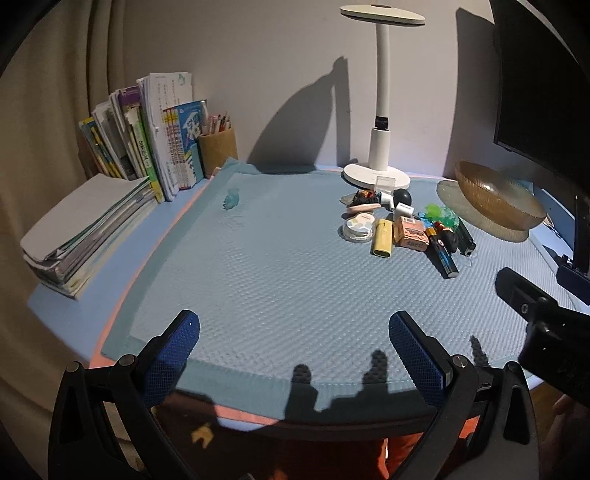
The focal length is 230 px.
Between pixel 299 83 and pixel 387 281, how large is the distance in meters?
0.500

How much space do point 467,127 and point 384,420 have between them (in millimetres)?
710

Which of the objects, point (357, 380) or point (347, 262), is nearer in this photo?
point (357, 380)

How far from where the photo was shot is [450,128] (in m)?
0.454

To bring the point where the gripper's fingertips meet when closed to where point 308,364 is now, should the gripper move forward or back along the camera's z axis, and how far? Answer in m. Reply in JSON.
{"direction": "forward", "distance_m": 0.047}

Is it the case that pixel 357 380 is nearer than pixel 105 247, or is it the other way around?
pixel 357 380

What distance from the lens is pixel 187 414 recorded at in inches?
5.33

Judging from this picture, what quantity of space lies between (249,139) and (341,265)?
1.511 ft

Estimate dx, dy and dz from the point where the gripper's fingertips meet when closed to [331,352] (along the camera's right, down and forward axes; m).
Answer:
(0.035, 0.059, 0.056)

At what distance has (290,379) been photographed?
0.547 feet

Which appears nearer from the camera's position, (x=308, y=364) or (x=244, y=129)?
(x=308, y=364)

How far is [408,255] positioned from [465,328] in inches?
5.10

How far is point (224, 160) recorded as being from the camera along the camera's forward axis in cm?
51.9

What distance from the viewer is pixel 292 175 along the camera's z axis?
1.642 feet

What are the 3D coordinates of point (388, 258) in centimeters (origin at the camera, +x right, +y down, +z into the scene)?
(12.6, 1.5, 28.1)

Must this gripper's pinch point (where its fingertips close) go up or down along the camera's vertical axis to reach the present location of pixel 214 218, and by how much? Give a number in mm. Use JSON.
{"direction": "up", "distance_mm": 85}

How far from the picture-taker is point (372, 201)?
14.60 inches

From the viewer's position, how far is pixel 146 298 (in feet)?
0.767

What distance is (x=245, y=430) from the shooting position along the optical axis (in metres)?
0.130

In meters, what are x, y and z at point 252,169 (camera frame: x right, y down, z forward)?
(-0.098, -0.189, 0.526)

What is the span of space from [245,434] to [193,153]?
0.564m

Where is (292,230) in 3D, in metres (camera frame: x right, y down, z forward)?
(0.001, -0.024, 0.334)

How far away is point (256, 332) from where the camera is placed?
205 millimetres

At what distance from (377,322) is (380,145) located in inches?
16.43

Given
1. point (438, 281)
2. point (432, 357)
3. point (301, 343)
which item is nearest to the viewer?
point (432, 357)

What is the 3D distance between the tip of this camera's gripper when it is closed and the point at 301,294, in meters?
0.111

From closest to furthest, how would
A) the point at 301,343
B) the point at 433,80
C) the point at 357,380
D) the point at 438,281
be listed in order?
1. the point at 357,380
2. the point at 301,343
3. the point at 438,281
4. the point at 433,80
